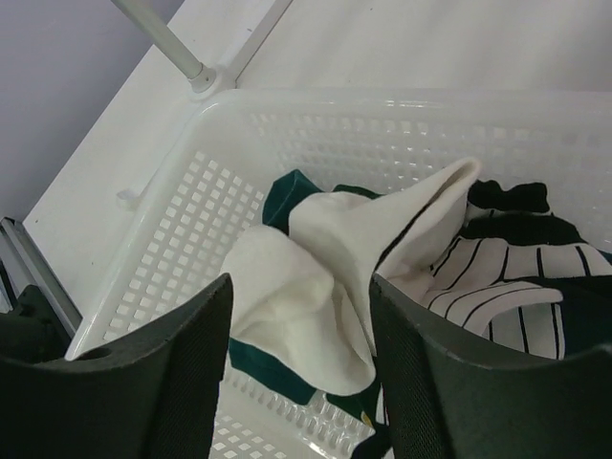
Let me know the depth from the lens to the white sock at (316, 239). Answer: 23.5 cm
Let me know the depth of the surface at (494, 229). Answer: 22.2 cm
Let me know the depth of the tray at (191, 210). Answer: 31.3 cm
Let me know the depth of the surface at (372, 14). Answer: 41.0 cm
